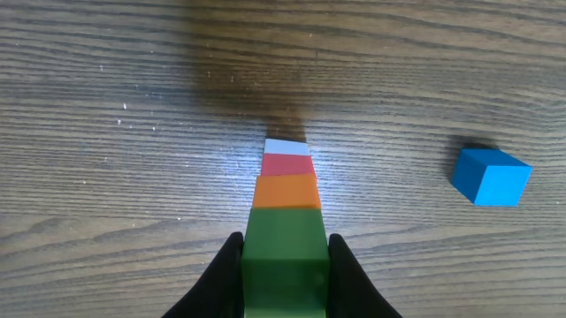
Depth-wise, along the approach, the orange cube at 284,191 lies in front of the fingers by 22mm.
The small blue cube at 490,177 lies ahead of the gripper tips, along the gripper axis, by 67mm.
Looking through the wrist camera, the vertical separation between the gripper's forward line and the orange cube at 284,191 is 10mm up.
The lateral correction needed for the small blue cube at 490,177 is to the right.
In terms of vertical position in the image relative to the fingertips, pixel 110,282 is further down.
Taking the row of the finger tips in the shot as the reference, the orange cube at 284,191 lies above it.
